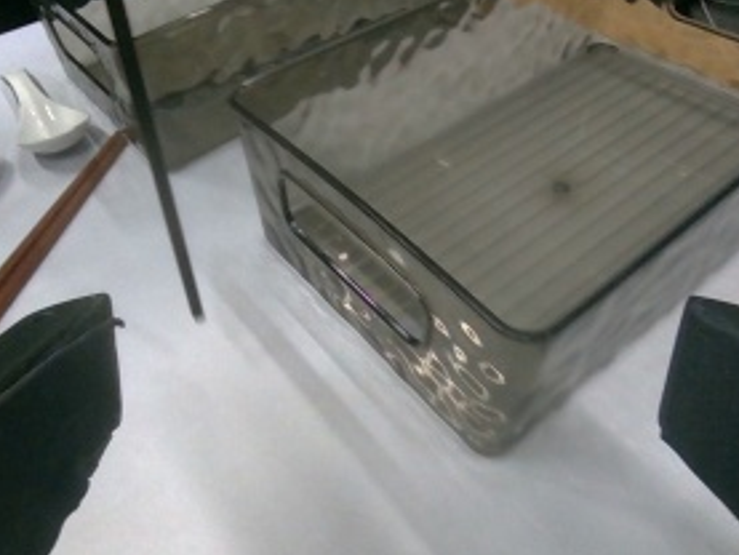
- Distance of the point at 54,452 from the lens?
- It's about 68 mm away.
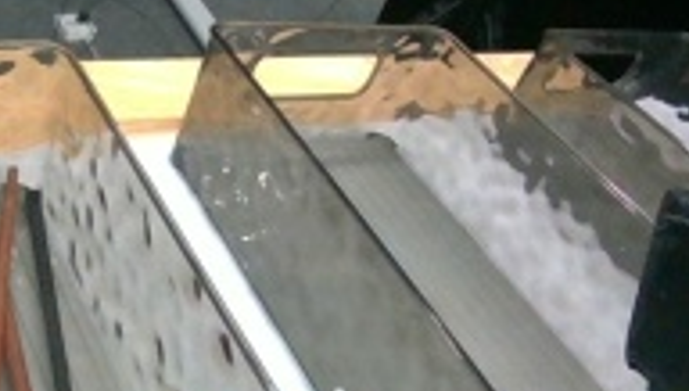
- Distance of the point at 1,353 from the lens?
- It's about 253 mm away.
